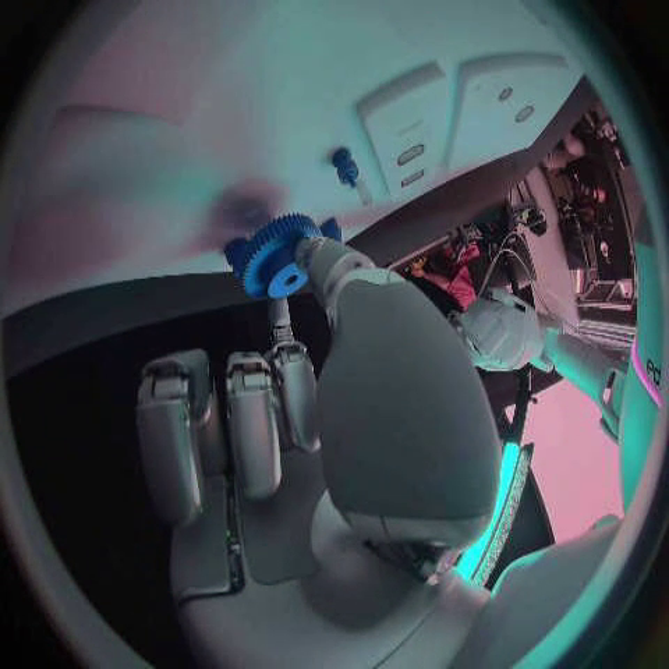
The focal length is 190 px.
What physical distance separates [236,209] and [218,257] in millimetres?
52

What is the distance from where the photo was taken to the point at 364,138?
3.80 inches

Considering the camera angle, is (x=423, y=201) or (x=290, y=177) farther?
(x=423, y=201)

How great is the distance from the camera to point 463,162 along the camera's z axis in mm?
142

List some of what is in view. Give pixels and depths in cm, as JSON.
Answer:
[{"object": "small blue peg", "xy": [344, 166], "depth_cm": 10.5}]

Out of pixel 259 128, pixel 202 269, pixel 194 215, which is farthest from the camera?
pixel 202 269

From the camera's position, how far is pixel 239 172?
3.26 inches

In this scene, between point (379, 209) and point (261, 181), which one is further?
point (379, 209)

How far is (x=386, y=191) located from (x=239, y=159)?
150mm

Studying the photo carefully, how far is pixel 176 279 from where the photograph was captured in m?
0.144

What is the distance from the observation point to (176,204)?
0.075 metres

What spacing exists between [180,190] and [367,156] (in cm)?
12.3

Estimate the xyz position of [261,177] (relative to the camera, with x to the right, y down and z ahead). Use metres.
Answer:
(-0.041, -0.076, 0.096)

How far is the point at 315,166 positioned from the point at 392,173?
7.0cm

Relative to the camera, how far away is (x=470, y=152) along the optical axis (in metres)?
0.124

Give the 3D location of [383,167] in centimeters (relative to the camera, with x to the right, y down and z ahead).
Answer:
(4.3, -10.5, 12.3)

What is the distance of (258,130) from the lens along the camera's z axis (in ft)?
0.216

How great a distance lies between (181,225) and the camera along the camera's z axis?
0.296 feet
